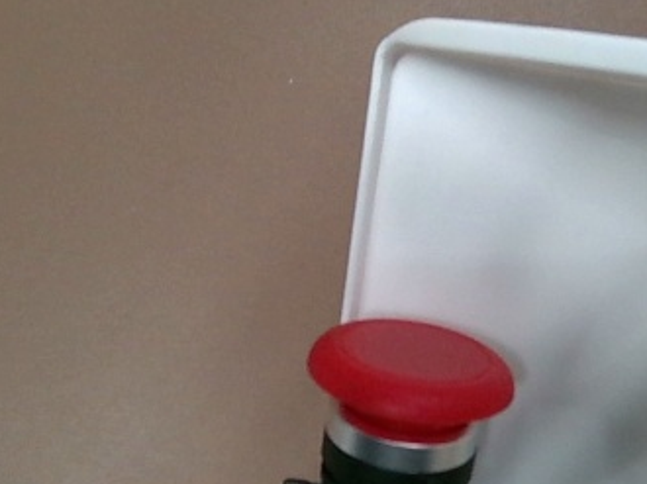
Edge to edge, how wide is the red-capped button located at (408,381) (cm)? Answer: 3.8 cm
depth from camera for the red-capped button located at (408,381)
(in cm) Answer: 13.9 cm
